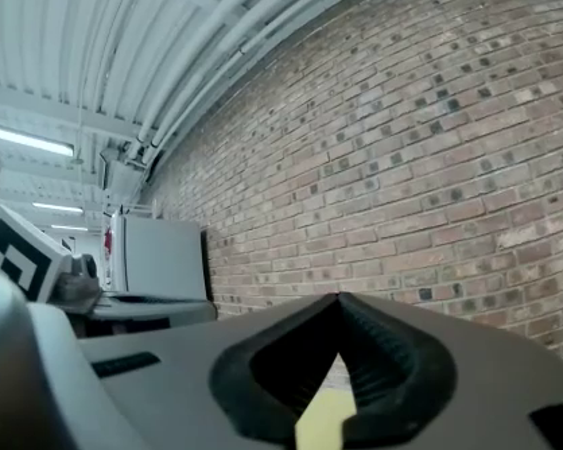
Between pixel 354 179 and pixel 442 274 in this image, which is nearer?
pixel 442 274

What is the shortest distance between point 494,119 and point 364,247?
628 mm

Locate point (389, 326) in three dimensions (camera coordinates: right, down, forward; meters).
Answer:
(0.039, 0.041, 0.068)

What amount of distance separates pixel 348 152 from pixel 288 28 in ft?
3.415

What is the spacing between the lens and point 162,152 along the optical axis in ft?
8.685

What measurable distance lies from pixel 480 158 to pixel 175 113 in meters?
2.166

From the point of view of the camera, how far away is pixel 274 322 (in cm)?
8.5

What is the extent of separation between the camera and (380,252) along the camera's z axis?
64.2 centimetres

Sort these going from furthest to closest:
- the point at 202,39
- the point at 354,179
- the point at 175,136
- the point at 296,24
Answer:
the point at 175,136 → the point at 202,39 → the point at 296,24 → the point at 354,179

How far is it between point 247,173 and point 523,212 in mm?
1270

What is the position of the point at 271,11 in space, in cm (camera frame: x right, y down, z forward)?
(-15.9, -127.0, 85.6)

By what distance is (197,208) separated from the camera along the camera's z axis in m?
1.665

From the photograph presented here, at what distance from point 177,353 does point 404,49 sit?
3.277ft

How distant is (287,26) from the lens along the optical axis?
0.949 m

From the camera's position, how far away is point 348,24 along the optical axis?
69.6cm

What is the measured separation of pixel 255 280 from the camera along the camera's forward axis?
3.696 ft

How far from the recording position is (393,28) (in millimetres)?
532

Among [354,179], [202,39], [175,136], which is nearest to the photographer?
[354,179]

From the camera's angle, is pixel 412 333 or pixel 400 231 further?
pixel 400 231

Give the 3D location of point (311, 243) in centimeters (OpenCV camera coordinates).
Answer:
(12.5, 7.8, 85.3)

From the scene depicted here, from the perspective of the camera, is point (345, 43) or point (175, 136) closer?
point (345, 43)

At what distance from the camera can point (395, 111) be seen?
574 millimetres

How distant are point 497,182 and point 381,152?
402 mm
